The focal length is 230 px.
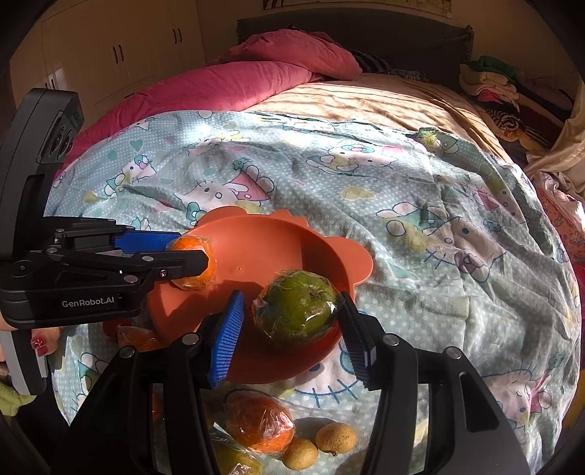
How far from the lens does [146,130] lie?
334mm

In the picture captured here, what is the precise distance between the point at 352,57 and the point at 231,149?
86.4 cm

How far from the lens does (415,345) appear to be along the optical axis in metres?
0.115

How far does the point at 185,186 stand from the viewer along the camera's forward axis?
10.13 inches

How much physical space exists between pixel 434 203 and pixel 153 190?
34.6 cm

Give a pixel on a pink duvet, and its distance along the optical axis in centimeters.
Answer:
(204, 91), 43.5 centimeters

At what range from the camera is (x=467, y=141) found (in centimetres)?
25.6

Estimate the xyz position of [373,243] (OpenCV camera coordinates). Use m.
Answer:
(0.063, 0.002, 0.163)

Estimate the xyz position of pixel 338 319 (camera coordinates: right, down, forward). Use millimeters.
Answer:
(23, 38, 100)

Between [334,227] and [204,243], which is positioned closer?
[204,243]

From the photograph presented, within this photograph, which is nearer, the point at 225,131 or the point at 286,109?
the point at 225,131

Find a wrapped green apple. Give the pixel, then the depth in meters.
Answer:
[295,308], 0.098 meters

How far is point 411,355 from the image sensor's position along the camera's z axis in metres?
0.061

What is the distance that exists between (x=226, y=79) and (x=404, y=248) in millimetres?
600

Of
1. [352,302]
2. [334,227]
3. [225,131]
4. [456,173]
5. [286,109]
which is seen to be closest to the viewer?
[352,302]

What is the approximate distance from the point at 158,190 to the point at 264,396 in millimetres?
260

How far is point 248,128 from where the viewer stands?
1.302 ft

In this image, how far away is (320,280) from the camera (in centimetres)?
11.1

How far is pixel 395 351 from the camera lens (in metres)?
0.064
